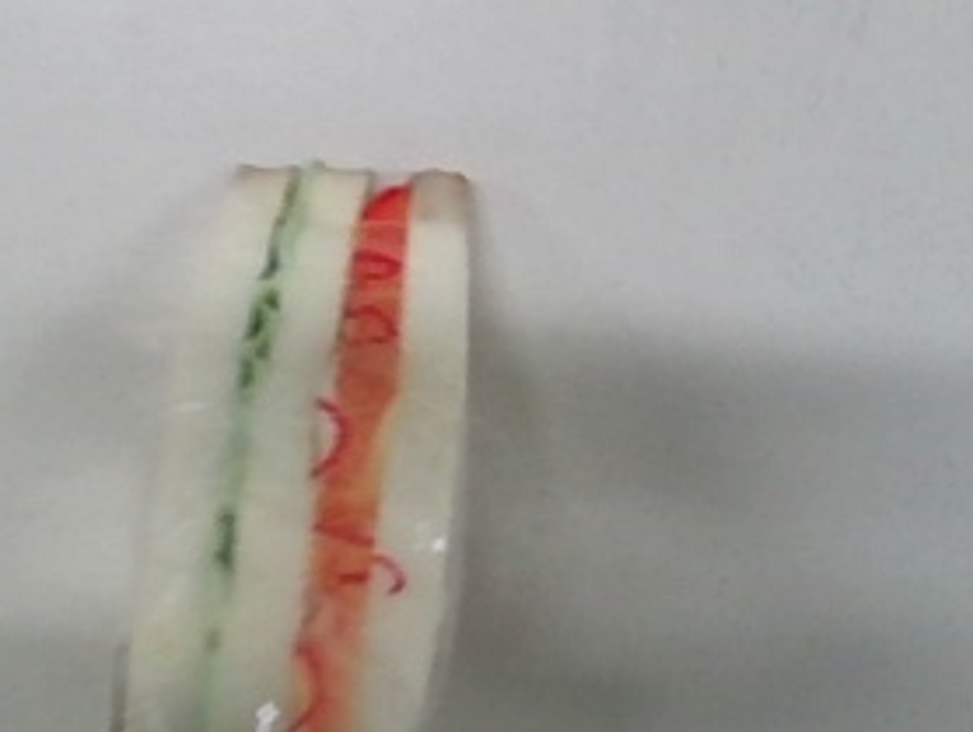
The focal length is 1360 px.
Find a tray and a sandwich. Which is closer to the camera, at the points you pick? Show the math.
Tray: at (915, 208), depth ~ 27.1 cm
Sandwich: at (285, 597), depth ~ 20.9 cm
Comparison: 20.9 < 27.1
Closer: sandwich
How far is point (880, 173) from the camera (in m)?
0.269
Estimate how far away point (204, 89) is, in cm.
26.9
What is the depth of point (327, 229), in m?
0.251
